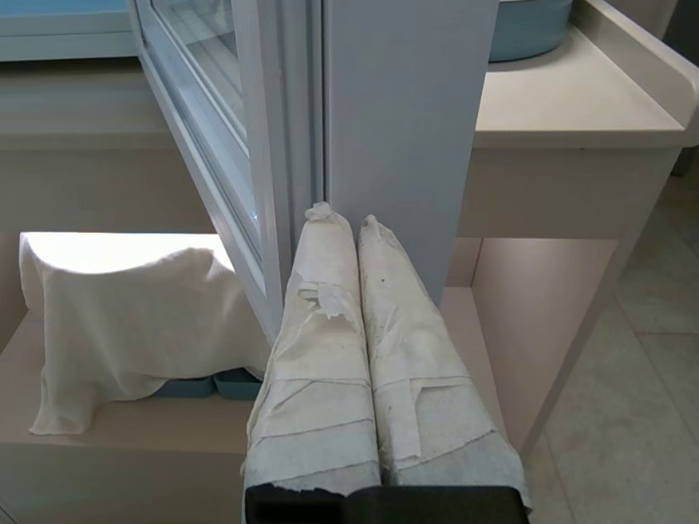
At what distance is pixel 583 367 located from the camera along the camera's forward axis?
1.322 metres

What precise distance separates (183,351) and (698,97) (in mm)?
619

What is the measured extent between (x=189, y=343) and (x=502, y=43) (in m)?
0.517

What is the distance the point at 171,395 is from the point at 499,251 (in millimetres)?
550

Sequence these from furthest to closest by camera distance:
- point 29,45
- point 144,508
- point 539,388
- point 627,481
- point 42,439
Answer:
point 627,481, point 144,508, point 42,439, point 539,388, point 29,45

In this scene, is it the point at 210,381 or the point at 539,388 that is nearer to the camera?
the point at 539,388

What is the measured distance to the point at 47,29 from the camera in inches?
16.97

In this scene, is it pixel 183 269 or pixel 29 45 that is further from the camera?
pixel 183 269

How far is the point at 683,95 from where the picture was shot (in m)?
0.392

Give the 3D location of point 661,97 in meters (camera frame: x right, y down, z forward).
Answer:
(0.238, -0.126, 0.414)

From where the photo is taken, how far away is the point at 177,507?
33.06 inches

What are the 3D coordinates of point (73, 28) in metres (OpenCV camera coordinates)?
(-0.241, -0.204, 0.433)

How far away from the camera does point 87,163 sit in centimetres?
39.7

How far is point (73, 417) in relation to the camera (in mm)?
722

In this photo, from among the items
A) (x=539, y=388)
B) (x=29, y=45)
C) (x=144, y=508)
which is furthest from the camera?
(x=144, y=508)

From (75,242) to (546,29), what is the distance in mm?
597

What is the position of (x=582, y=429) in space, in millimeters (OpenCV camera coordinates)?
(530, 384, 1213)

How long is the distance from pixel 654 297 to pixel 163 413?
4.474ft

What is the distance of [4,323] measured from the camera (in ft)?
2.720

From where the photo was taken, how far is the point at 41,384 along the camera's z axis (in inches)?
30.73

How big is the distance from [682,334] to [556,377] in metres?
1.049

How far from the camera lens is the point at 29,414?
0.743 metres
